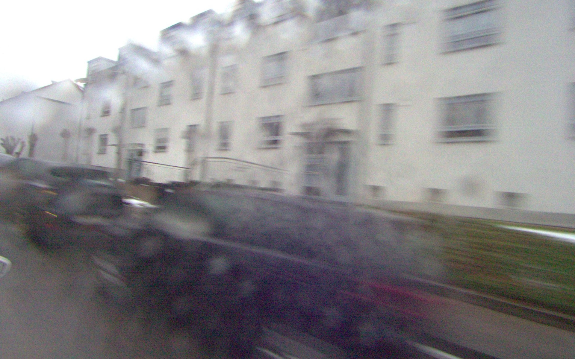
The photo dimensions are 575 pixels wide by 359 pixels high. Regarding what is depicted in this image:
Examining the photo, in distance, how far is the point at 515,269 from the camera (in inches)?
173

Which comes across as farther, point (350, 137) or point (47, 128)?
point (47, 128)

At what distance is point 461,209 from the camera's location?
28.9ft

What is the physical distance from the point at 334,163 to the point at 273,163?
2829 mm

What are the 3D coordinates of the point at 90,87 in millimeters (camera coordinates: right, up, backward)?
(-15993, 7776, -23819)

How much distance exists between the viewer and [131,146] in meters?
19.7

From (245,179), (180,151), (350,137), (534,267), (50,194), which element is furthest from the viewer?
(180,151)

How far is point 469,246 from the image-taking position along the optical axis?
193 inches

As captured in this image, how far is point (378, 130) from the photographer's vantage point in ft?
33.9

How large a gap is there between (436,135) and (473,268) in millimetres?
5806

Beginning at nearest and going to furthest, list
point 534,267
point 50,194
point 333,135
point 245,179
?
point 534,267 → point 50,194 → point 333,135 → point 245,179

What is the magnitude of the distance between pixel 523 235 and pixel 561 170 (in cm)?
432

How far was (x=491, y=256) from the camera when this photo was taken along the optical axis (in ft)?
15.3

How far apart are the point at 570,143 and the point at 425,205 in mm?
3795

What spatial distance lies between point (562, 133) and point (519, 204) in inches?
79.1

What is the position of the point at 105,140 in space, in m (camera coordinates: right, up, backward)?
(-13.66, 3.41, -22.06)

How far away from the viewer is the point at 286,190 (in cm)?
1229

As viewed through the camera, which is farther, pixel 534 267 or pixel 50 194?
pixel 50 194

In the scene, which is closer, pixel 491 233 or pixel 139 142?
pixel 491 233

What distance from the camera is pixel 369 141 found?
10.5m

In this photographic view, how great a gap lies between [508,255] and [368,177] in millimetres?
6049

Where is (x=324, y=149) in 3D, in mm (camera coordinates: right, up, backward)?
(759, 787, -6332)

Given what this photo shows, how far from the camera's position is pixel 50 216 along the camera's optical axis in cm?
480
